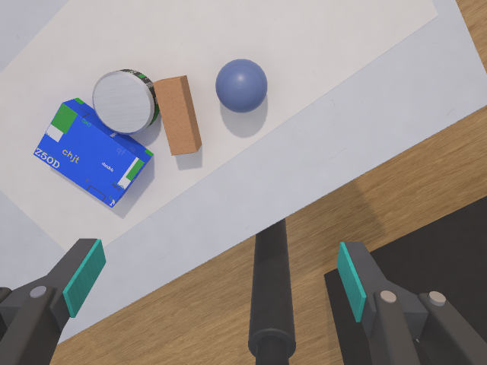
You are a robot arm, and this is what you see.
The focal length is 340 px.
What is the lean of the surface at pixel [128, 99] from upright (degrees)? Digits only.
90
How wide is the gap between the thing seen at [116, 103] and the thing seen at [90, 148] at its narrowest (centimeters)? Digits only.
0.5
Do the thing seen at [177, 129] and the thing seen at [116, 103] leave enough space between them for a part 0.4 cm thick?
yes
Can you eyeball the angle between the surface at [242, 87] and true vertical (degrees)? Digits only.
82
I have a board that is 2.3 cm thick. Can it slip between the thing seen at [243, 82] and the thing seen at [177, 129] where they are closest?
yes
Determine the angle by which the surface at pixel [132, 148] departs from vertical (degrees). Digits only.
1
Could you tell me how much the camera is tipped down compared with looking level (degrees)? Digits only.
66
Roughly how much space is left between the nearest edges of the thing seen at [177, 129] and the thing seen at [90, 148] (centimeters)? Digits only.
4.0
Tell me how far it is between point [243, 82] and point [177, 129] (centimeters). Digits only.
11.5
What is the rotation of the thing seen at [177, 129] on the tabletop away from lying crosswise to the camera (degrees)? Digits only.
80
